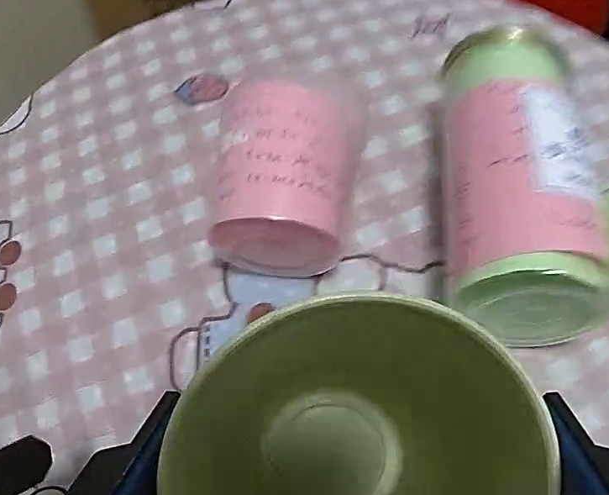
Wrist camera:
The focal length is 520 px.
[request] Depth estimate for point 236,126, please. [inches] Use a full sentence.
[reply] Point 236,126 appears at a camera distance of 8.2 in.
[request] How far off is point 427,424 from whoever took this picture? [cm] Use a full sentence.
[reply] Looking through the camera, point 427,424 is about 12.3 cm away.
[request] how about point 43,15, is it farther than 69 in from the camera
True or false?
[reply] False
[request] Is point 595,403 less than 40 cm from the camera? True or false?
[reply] True
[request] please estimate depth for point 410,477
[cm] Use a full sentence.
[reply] In this image, the depth of point 410,477 is roughly 12.6 cm.
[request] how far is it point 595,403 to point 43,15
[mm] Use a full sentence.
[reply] Point 595,403 and point 43,15 sit about 1114 mm from each other.
